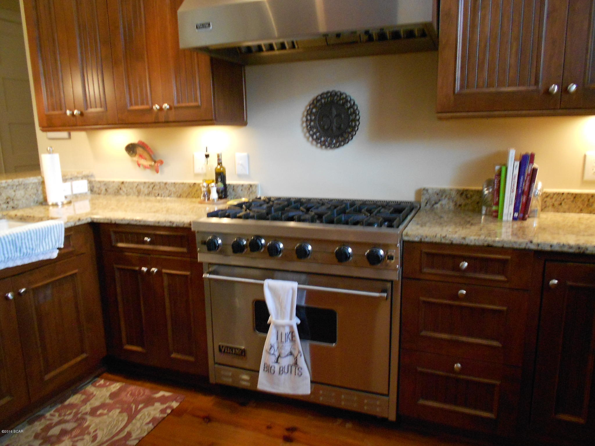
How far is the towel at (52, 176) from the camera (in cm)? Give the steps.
Edges: (49, 146), (57, 204)
True span ≈ 34.1 cm
Span in the image = sqrt((57 - 49)^2 + (204 - 146)^2) = 59 px
Focal length ≈ 450 px
Distance = focal length * true span / span in the image = 450 * 34.1 / 59 = 260.1 cm
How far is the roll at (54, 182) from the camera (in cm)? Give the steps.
Edges: (48, 152), (56, 204)
True span ≈ 30.6 cm
Span in the image = sqrt((56 - 48)^2 + (204 - 152)^2) = 53 px
Distance = focal length * true span / span in the image = 450 * 30.6 / 53 = 259.8 cm
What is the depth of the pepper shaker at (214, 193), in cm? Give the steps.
Edges: (214, 182), (214, 202)
True span ≈ 11.4 cm
Span in the image = 202 - 182 = 20 px
Distance = focal length * true span / span in the image = 450 * 11.4 / 20 = 256.5 cm
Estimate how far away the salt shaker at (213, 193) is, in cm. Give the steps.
Edges: (214, 182), (214, 202)
True span ≈ 11.3 cm
Span in the image = 202 - 182 = 20 px
Distance = focal length * true span / span in the image = 450 * 11.3 / 20 = 254.2 cm
